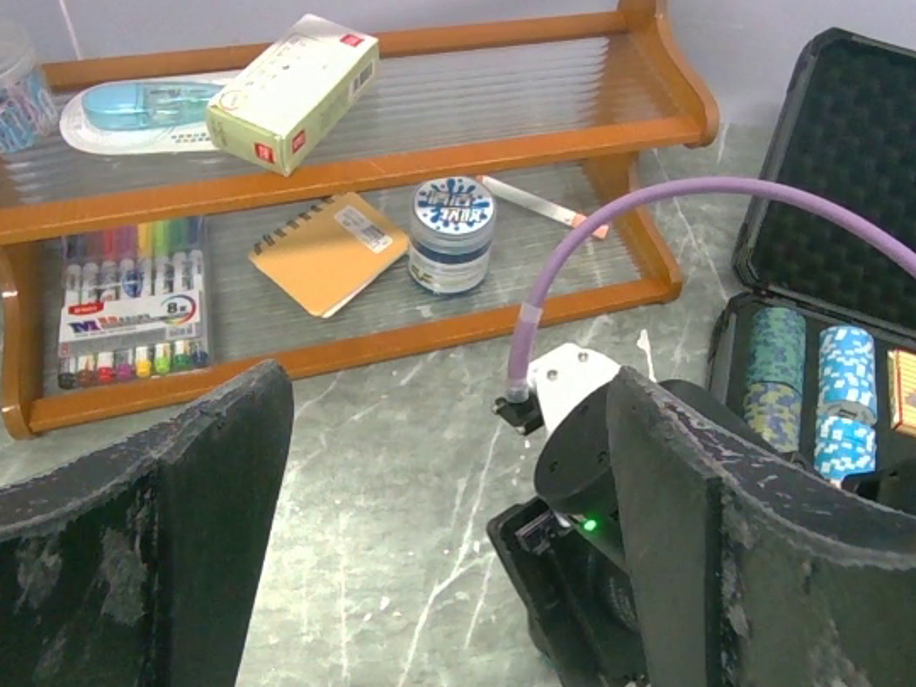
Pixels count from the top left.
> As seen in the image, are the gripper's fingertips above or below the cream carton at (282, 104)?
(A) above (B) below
B
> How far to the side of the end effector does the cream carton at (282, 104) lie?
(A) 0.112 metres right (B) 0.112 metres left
B
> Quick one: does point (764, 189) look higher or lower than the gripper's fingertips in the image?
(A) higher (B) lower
A
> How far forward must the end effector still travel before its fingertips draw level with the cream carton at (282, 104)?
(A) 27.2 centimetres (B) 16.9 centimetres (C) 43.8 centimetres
A
